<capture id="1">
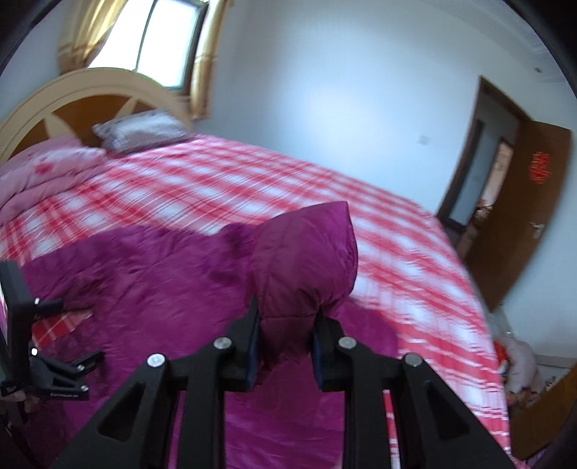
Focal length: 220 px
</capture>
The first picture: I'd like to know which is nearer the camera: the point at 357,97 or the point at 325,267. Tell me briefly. That would be the point at 325,267.
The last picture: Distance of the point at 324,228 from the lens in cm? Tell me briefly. Approximately 11.2 centimeters.
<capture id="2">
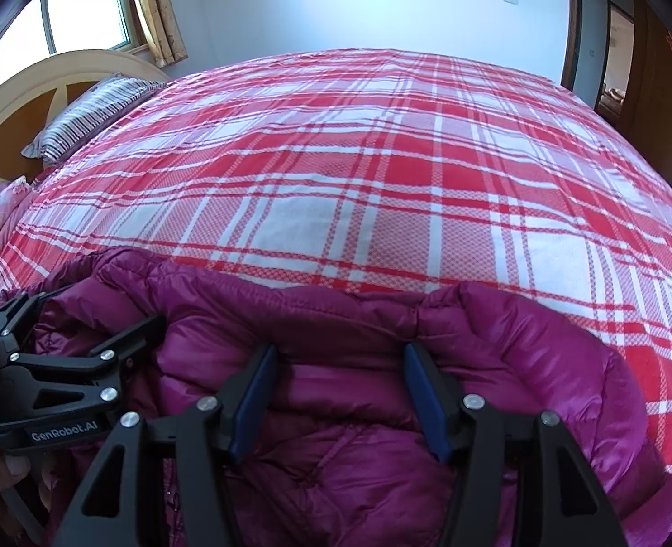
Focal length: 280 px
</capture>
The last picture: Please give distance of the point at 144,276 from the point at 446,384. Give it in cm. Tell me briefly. Straight line: 15.5 centimeters.
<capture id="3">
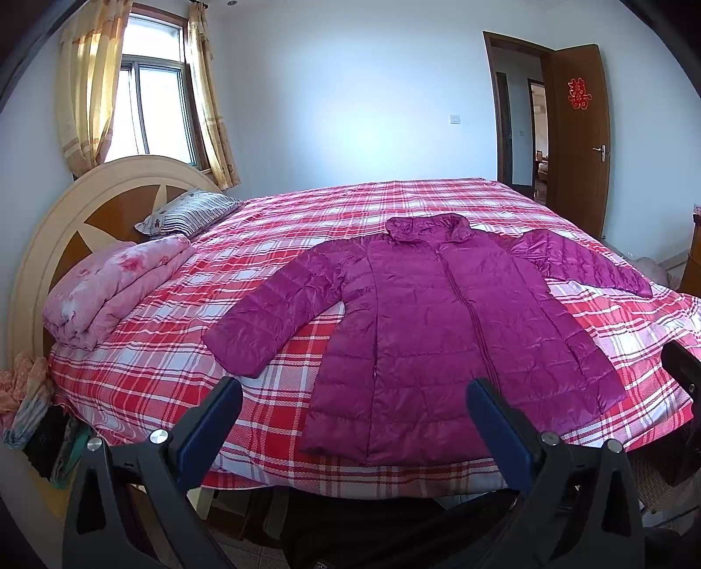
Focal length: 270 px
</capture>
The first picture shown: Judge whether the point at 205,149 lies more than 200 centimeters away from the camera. No.
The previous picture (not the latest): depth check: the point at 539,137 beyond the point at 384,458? Yes.
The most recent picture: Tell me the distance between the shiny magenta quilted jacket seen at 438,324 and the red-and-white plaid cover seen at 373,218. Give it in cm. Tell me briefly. It's about 58.4 centimeters.
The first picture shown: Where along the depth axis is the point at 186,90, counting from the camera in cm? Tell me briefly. Roughly 142.1 centimeters from the viewpoint.
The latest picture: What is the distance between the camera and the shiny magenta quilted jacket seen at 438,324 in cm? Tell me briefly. Somewhere near 37.8 centimeters.
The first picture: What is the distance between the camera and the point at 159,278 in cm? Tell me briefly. The camera is 30.9 centimeters from the point at 159,278.
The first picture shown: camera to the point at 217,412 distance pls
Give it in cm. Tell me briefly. Close to 4.5 centimeters.
